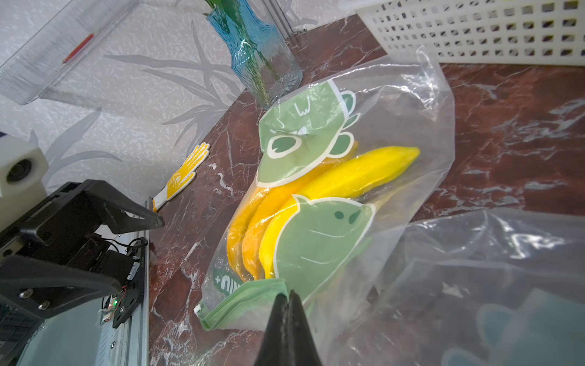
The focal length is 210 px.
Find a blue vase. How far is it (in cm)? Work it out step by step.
Location: (265, 65)
Opposite edges: (231, 64), (280, 34)
Apparent size = sqrt((280 - 231)**2 + (64 - 34)**2) = 57 px
Real size ~ 11.4 cm
Depth = focal length * real size / apparent size = 210 * 11.4 / 57 = 42.0 cm
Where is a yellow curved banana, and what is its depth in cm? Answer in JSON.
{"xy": [366, 172], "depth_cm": 19.1}
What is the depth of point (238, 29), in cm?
39.5
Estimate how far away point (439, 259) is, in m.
0.155
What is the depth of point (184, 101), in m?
0.668
